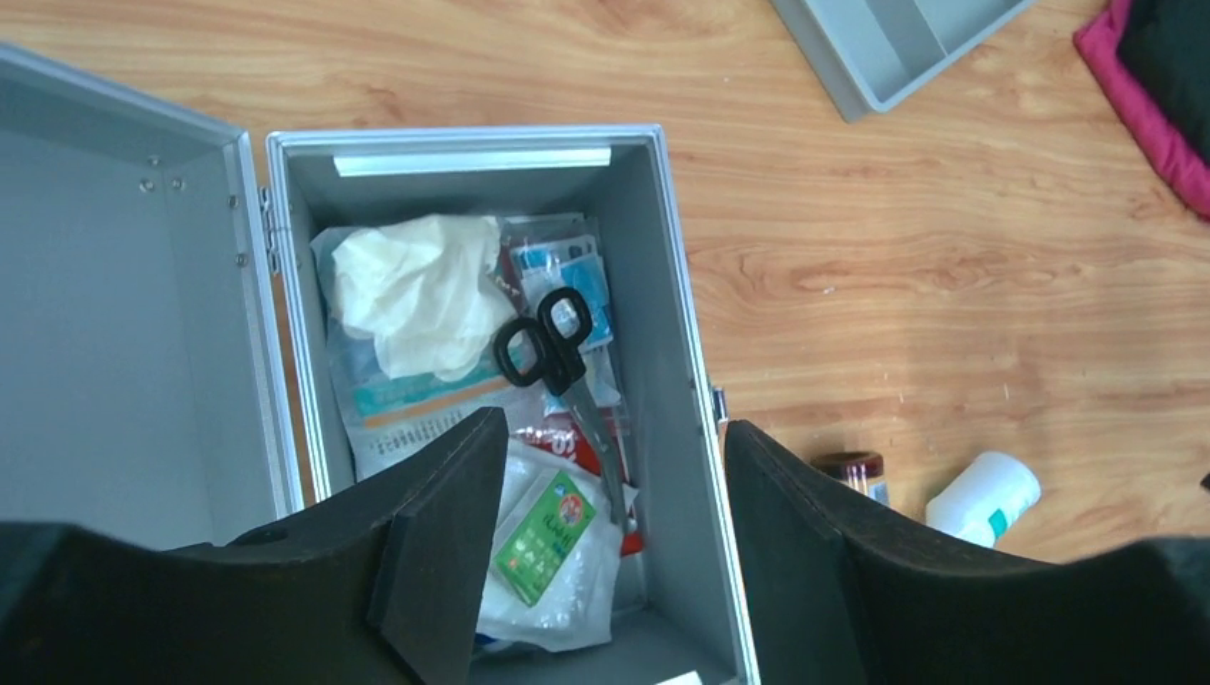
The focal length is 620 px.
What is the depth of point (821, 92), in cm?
45.1
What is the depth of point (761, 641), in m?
0.11
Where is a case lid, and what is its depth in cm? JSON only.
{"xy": [149, 443], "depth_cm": 20.3}
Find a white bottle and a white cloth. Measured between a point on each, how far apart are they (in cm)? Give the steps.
White bottle: pixel (989, 495), depth ~ 41.6 cm
White cloth: pixel (417, 300), depth ~ 28.8 cm
Gap across the image ~ 36.9 cm
Depth gap = 41.6 - 28.8 = 12.8 cm
Straight-line distance = sqrt(gap across the image**2 + depth gap**2) = sqrt(36.9**2 + 12.8**2) = 39.1 cm
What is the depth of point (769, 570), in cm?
10.3
